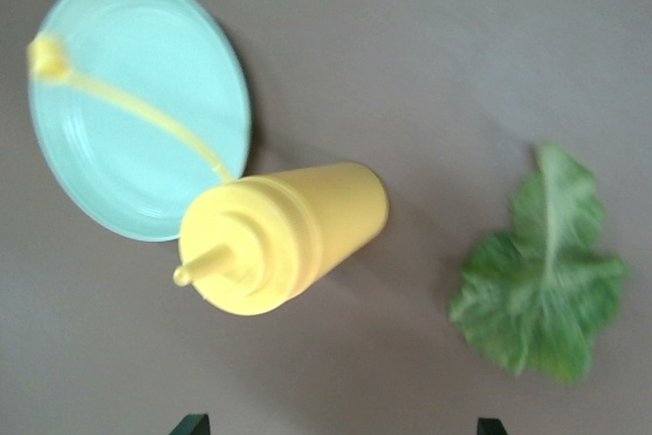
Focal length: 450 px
For someone facing the lens head-on, which arm, left or right, could reach the leaf without crossing their body?
Answer:
left
Is there more horizontal room between the leaf and the left edge of the photo than between it and the right edge?
Answer:
yes
With col = 1 - int(2 * x / width), which index would the blue plate seen at (138, 35) get, column 1 or column 0?
Answer:
column 1
